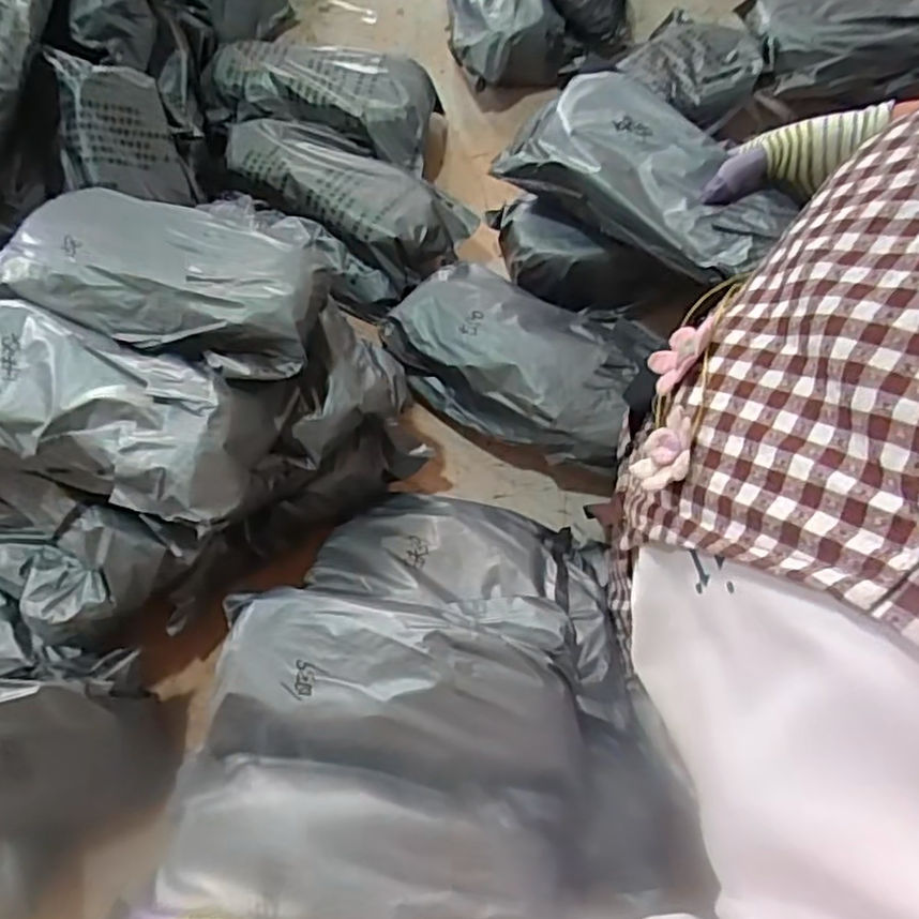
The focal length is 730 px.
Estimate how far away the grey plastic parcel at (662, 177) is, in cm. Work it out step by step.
Opposite edges: (536, 113), (777, 239)
Actual size ≈ 23.8 cm
Apparent size = √((777 − 536)² + (239 − 113)²) = 272 px
Distance = focal length × actual size ÷ apparent size = 730 × 23.8 ÷ 272 = 63.9 cm
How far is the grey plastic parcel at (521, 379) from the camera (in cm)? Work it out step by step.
Opposite edges: (382, 324), (626, 414)
Actual size ≈ 24.5 cm
Apparent size = √((626 − 382)² + (414 − 324)²) = 260 px
Distance = focal length × actual size ÷ apparent size = 730 × 24.5 ÷ 260 = 68.8 cm
